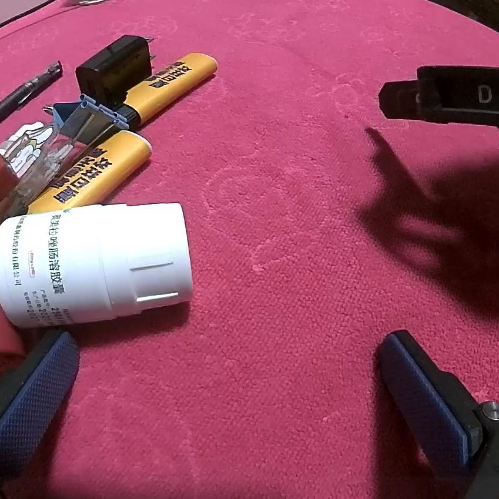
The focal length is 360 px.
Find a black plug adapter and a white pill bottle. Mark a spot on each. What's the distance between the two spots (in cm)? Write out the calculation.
Black plug adapter: pixel (117, 69), depth ≈ 17.5 cm
White pill bottle: pixel (93, 263), depth ≈ 9.4 cm
Gap across the image ≈ 10.1 cm
Depth gap = 17.5 - 9.4 = 8.1 cm
Distance = √(gap across the image² + depth gap²) = √(10.1² + 8.1²) = 12.9 cm
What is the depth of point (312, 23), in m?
0.264
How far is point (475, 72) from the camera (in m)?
0.087
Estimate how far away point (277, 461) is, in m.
0.091
